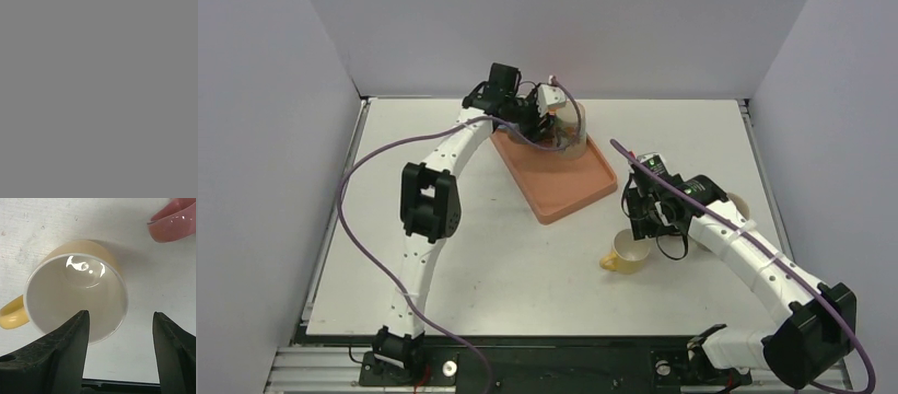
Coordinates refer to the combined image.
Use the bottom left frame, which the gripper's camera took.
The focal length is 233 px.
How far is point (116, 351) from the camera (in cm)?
32.4
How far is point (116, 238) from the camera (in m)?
0.266
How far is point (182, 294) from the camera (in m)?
0.300
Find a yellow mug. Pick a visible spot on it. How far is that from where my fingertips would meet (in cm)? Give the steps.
Where the fingertips would meet: pixel (120, 315), depth ≈ 14.9 cm
Yellow mug: pixel (76, 293), depth ≈ 26.7 cm
Ahead = object depth − fingertip depth = 26.7 − 14.9 = 11.8 cm
Right of the fingertips ≈ -5.3 cm
Down from the fingertips ≈ -1.0 cm
Total distance = √(ahead² + right² + down²) = √(11.8² + (-5.3)² + (-1.0)²) = 13.0 cm
